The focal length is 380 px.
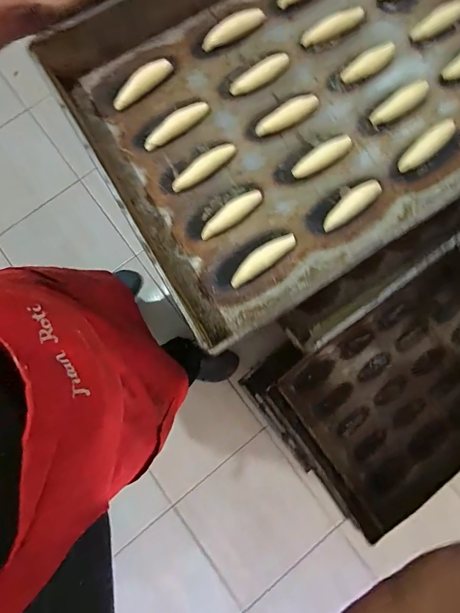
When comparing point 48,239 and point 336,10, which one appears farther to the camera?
point 48,239

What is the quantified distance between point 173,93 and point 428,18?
30.7 centimetres

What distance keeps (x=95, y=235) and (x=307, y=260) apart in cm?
132.8

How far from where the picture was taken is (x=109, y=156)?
40.1 cm

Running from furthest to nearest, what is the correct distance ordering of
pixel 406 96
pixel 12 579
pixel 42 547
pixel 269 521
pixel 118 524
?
pixel 269 521
pixel 118 524
pixel 406 96
pixel 42 547
pixel 12 579

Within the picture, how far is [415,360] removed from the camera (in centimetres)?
85.8

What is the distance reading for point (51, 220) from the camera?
1517 mm

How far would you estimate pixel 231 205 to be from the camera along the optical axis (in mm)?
379

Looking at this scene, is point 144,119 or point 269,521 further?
point 269,521

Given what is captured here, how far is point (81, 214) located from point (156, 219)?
4.148ft

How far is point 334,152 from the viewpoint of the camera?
1.218 feet

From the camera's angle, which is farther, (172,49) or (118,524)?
(118,524)

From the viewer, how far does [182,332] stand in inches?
54.72

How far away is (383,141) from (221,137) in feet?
0.58

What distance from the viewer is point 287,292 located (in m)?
0.38

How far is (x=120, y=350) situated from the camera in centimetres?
62.9

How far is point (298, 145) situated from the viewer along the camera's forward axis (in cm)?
38.2

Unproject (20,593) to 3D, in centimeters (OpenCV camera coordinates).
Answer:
(-10.4, 14.2, 22.8)

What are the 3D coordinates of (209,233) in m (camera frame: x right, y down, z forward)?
(-0.019, -0.079, 0.386)

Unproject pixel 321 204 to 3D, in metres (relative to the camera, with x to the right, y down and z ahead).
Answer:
(0.099, -0.111, 0.381)

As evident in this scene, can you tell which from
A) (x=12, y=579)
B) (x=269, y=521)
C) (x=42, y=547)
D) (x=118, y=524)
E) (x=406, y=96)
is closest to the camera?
(x=12, y=579)

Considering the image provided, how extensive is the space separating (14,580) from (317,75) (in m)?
0.47

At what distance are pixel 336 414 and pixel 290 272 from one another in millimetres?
597
